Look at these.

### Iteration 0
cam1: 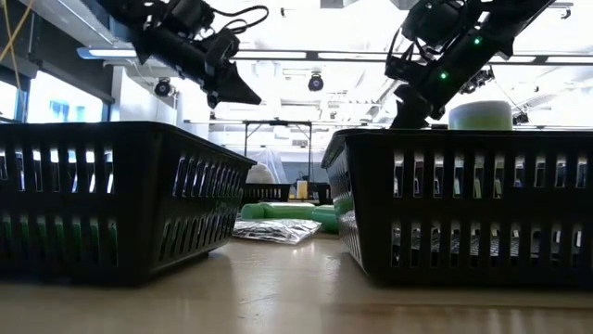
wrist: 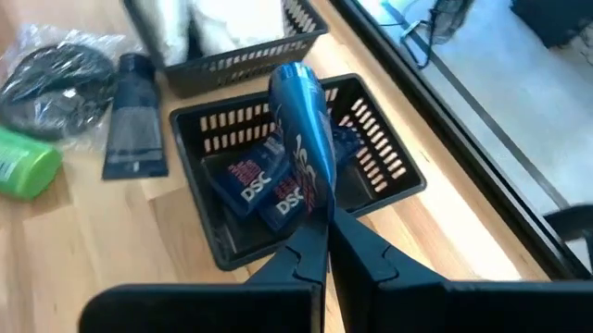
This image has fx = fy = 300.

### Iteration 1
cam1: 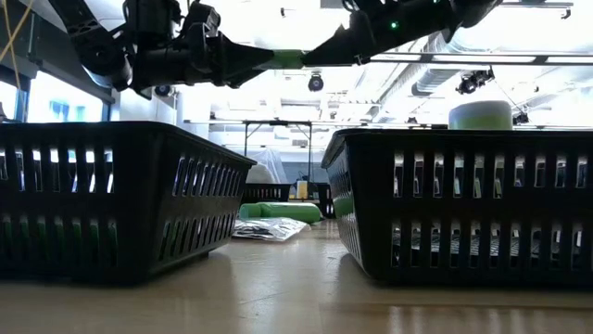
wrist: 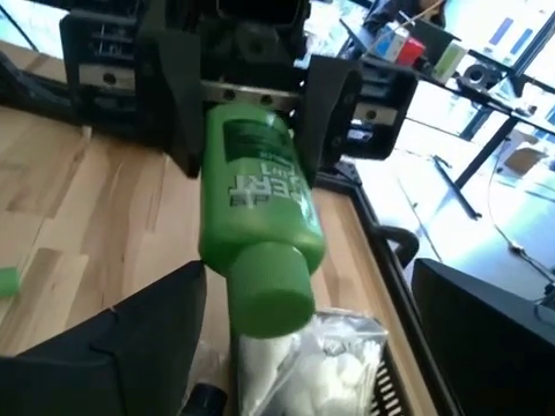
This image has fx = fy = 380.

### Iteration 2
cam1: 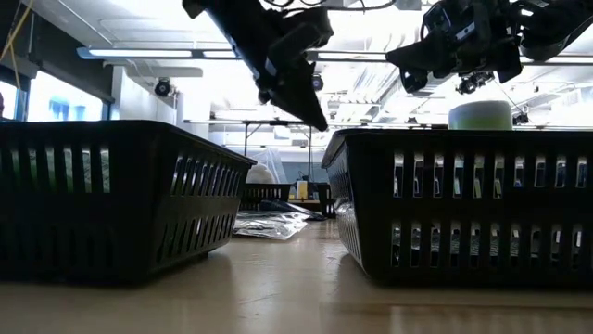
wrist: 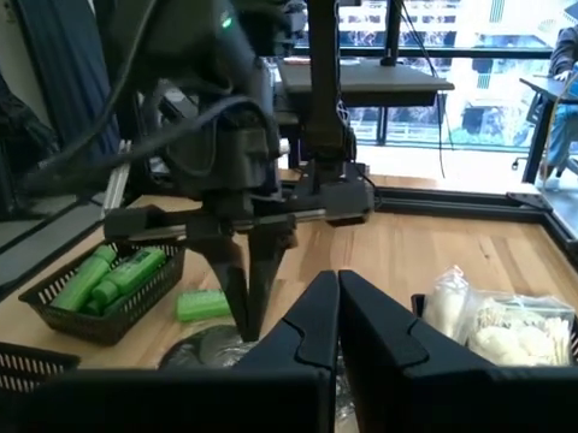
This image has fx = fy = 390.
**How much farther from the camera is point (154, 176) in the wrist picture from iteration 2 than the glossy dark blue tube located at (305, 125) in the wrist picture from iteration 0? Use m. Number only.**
0.657

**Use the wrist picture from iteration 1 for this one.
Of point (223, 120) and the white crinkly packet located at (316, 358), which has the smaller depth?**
point (223, 120)

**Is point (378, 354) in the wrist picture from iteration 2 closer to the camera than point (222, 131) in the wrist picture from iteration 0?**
Yes

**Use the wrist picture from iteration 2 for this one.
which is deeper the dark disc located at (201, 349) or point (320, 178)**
point (320, 178)

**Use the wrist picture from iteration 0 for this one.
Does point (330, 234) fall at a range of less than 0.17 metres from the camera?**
Yes

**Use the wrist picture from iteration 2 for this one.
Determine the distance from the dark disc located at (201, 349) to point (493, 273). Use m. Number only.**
0.387

